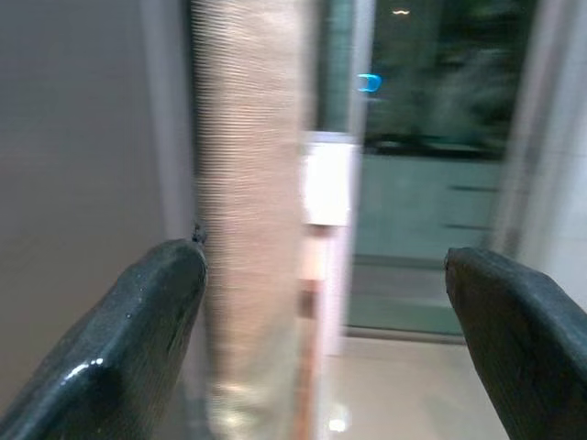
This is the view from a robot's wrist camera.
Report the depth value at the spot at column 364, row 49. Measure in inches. It's 42.2 in away.
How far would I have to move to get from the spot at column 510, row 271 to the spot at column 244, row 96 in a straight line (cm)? 9.0 cm
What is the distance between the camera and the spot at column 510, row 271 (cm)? Estimated at 7.3 cm.
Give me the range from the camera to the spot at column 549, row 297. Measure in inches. I'd say 2.6 in.
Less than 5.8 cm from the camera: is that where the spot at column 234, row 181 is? no
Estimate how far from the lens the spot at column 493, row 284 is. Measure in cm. 7.5 cm, roughly.
